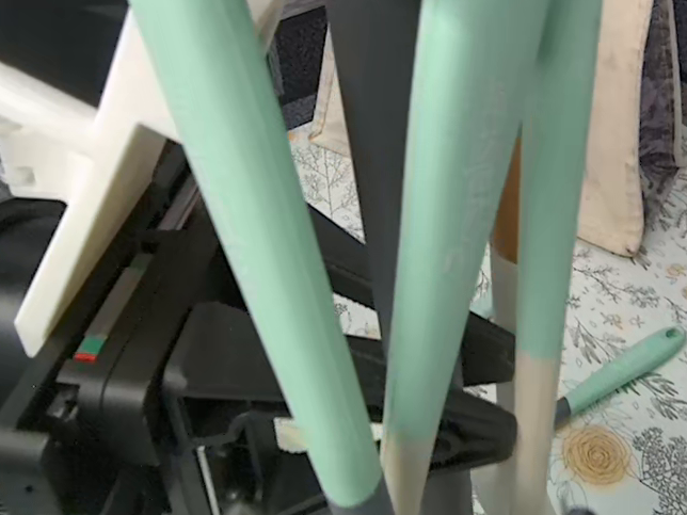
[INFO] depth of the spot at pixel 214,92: 10 cm
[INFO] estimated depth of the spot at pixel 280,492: 19 cm
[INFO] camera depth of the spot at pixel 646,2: 50 cm
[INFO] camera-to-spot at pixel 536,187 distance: 13 cm
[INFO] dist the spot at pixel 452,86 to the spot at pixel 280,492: 12 cm
